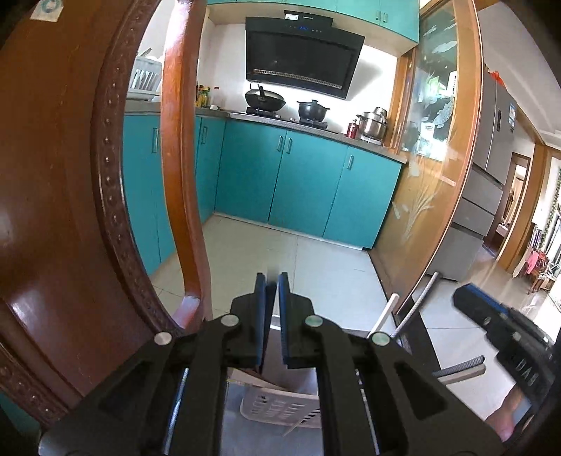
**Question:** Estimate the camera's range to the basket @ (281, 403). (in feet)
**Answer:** 0.5 ft

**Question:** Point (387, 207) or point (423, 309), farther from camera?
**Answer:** point (387, 207)

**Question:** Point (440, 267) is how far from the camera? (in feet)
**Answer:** 4.4 ft

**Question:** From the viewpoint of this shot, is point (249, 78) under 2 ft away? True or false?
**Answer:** false

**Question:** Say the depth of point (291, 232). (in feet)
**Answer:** 5.3 ft

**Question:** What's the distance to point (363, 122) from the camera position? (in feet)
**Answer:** 5.0 ft

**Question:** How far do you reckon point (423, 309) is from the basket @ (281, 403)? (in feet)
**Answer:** 4.6 ft

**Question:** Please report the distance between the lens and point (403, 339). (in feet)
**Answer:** 2.8 ft

